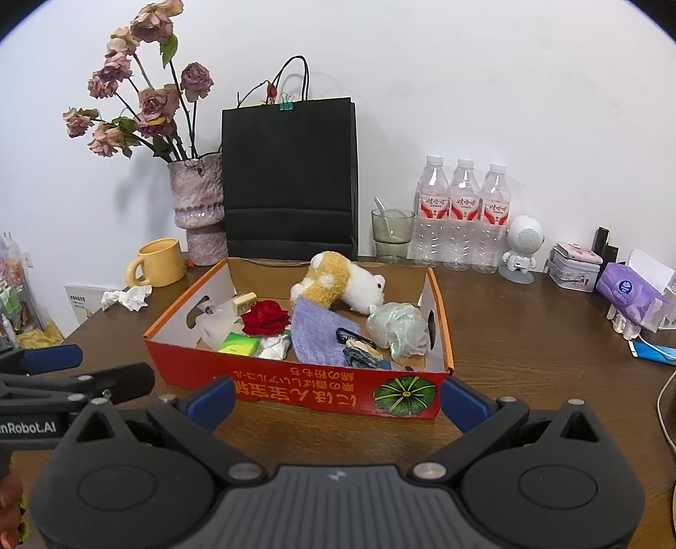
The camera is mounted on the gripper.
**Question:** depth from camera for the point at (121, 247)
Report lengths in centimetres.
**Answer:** Around 81.9 centimetres.

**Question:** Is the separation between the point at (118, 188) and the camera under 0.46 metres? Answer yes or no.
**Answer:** No.

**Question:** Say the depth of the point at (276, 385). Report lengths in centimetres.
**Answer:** 30.4 centimetres.

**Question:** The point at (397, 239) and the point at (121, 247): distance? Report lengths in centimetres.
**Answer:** The distance is about 84.0 centimetres.

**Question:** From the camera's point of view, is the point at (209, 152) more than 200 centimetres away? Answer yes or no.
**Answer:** No.

